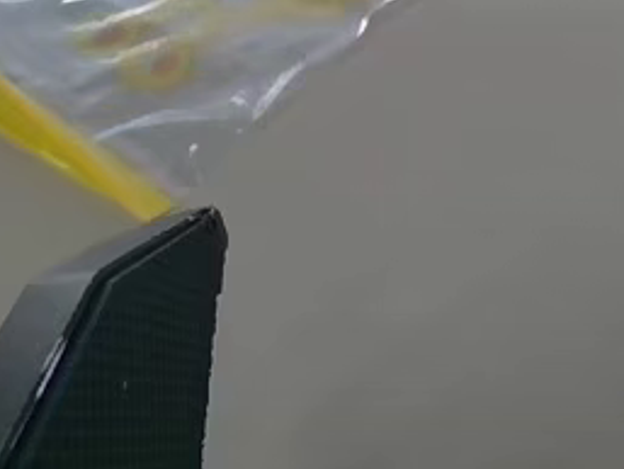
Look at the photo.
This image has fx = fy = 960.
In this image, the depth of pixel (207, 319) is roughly 102 mm.
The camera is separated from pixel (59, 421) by 71 mm.
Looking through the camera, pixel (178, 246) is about 95 mm away.
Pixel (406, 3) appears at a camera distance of 265 mm.
